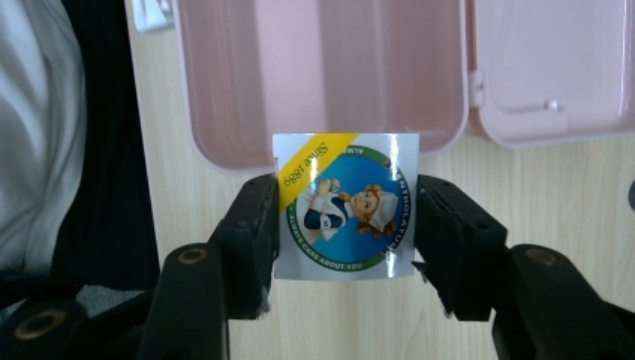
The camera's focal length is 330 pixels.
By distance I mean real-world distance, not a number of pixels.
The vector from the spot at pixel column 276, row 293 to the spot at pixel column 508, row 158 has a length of 27.0 cm.
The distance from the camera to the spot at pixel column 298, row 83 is 29.6 cm.
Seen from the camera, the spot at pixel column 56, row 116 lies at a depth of 30.7 cm.
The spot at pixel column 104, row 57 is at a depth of 35.1 cm.
